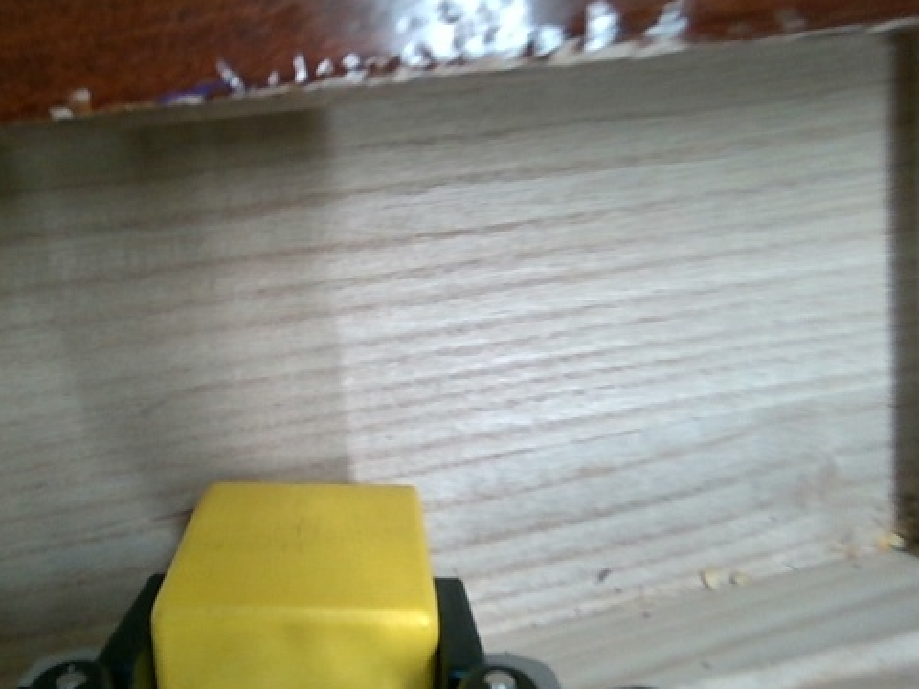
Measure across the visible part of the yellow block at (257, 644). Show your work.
True span: about 4.9 cm
Edge pixels: (154, 644), (435, 644)
Span in pixels = 435 - 154 = 281 px
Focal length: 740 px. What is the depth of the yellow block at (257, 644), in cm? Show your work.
Depth = focal length * true span / span in pixels = 740 * 4.9 / 281 = 12.9 cm
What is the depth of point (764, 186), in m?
0.208
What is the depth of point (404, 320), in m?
0.199
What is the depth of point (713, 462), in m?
0.219
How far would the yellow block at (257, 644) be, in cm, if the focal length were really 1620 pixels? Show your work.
Depth = focal length * true span / span in pixels = 1620 * 4.9 / 281 = 28.2 cm
